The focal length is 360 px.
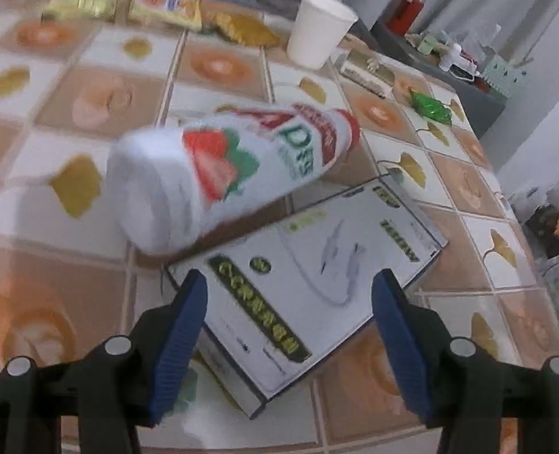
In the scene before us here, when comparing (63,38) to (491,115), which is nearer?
(63,38)

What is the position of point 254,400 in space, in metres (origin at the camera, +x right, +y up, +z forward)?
(-0.011, -0.072, 0.135)

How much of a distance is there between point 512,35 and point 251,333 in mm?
1737

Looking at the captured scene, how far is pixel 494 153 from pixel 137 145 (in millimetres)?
1572

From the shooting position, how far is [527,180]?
1405 mm

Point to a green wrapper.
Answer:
(429,105)

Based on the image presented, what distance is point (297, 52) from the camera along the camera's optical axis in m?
0.402

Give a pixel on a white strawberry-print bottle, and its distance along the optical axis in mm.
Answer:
(222, 174), 169 mm

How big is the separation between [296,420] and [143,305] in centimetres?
9.9

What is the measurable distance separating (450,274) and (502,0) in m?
1.456

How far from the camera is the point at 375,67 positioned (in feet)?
1.428

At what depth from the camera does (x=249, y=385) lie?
0.136 metres

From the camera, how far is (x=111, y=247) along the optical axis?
0.184m

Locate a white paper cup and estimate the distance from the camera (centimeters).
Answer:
(319, 27), 36.7 centimeters

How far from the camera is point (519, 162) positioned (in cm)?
128.4

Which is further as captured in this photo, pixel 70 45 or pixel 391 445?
pixel 70 45

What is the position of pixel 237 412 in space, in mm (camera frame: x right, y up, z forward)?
(-21, -92, 157)

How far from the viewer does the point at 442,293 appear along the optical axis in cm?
26.2

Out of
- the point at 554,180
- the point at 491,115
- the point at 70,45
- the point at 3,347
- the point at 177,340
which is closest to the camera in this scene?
the point at 177,340

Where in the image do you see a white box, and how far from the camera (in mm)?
(308, 283), 183 mm

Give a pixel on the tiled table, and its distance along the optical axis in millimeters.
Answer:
(26, 312), 141 millimeters

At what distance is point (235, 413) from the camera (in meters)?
0.157
